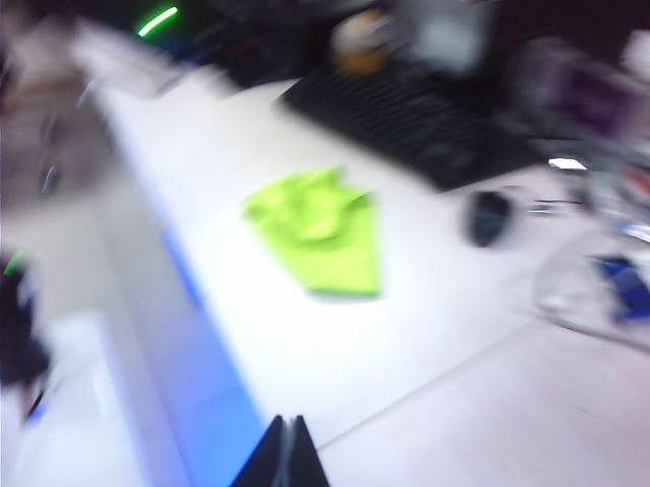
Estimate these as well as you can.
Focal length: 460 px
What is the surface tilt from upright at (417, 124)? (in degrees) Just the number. 81
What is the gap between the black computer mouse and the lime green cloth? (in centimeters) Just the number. 12.2
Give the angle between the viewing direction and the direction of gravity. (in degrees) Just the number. 43
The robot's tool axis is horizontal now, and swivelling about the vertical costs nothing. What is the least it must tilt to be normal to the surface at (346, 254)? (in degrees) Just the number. 87
